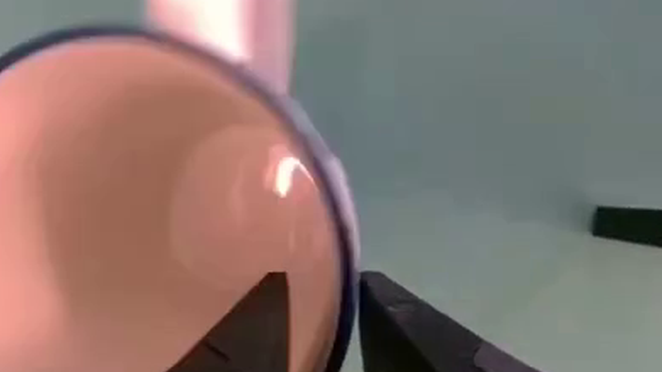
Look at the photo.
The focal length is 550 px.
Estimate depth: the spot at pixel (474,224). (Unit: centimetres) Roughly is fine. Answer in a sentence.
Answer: From the viewpoint of this photo, the spot at pixel (474,224) is 20 centimetres away.
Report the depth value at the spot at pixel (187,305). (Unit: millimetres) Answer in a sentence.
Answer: The spot at pixel (187,305) appears at a camera distance of 127 millimetres.
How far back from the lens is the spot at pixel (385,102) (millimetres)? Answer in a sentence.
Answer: The range from the camera to the spot at pixel (385,102) is 202 millimetres.
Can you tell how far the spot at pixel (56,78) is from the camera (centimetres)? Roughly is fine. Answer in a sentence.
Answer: Relative to the camera, the spot at pixel (56,78) sits at a depth of 10 centimetres.
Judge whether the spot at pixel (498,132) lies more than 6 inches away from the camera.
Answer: yes
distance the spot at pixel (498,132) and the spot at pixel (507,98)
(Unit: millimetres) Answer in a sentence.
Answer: Between the spot at pixel (498,132) and the spot at pixel (507,98), the distance is 12 millimetres.
